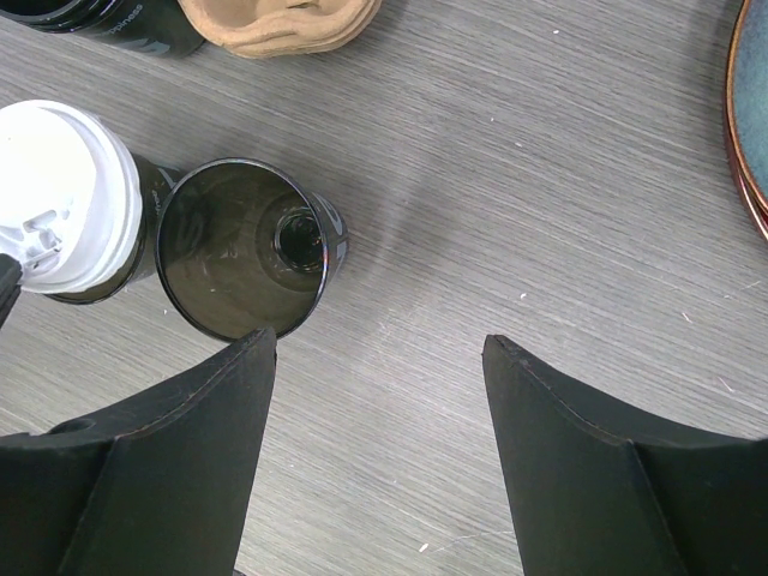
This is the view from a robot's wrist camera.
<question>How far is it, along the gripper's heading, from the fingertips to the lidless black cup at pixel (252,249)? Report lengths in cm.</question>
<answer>13 cm more.</answer>
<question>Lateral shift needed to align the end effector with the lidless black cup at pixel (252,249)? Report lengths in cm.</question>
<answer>About 8 cm to the left, I think.</answer>
